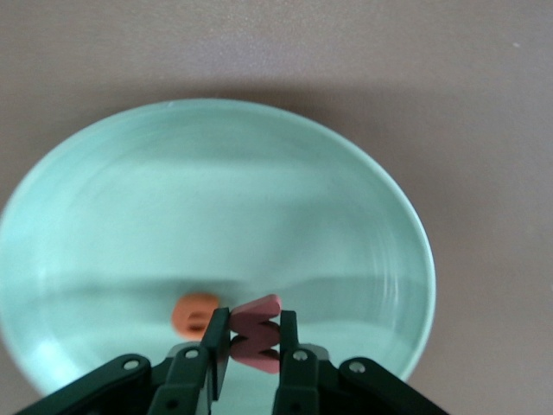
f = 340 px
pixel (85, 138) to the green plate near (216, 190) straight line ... 0.055 meters
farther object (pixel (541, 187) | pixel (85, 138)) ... pixel (541, 187)
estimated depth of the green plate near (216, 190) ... 0.153 meters
